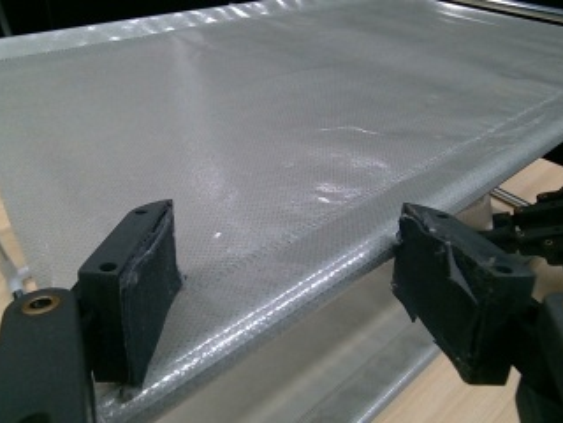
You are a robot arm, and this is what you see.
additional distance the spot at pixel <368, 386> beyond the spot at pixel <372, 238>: 0.146 m
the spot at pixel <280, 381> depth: 0.269 m
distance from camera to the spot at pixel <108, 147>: 0.197 m
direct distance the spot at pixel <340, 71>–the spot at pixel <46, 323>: 0.278 m
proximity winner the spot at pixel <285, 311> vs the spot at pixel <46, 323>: The spot at pixel <46, 323>
